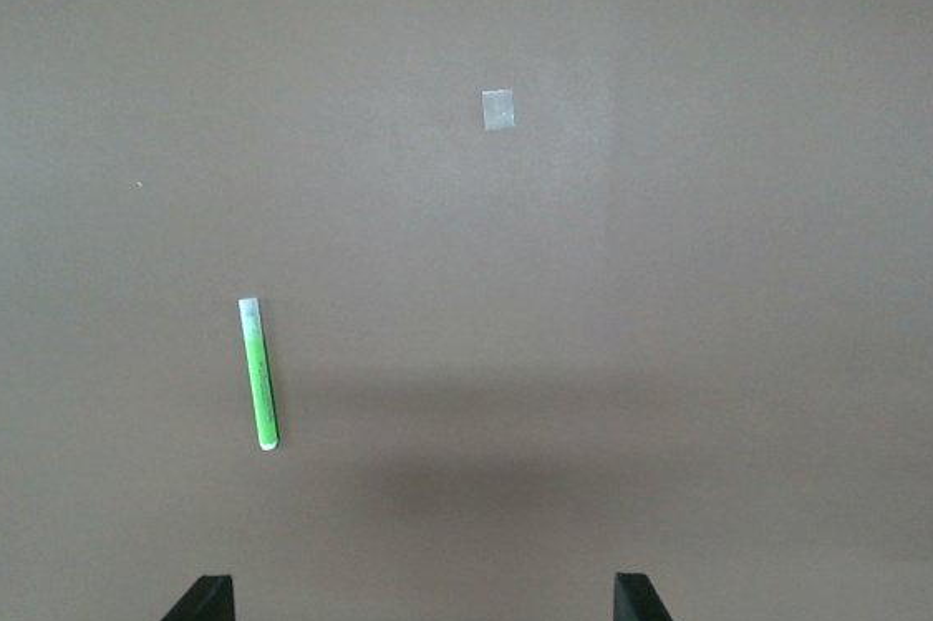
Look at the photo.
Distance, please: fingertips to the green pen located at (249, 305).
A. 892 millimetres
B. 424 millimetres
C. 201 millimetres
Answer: B.
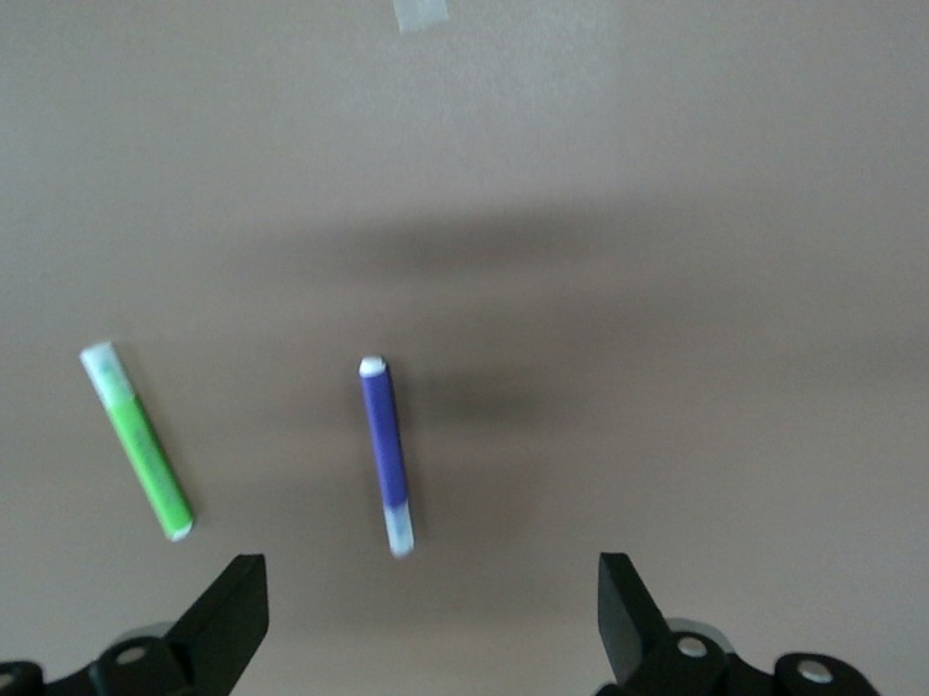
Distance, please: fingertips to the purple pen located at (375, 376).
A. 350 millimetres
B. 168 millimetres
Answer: B.
